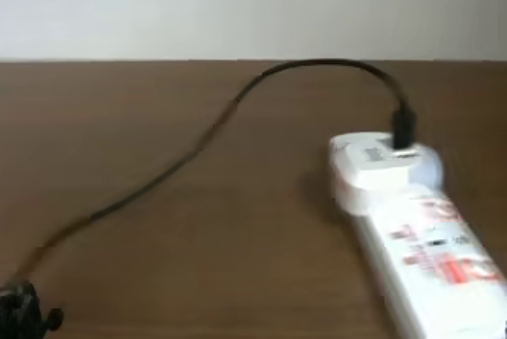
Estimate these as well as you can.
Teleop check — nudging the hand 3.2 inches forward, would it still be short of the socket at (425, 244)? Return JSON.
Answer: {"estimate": true}
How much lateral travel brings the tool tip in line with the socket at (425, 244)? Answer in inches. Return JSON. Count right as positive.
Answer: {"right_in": 3.5}
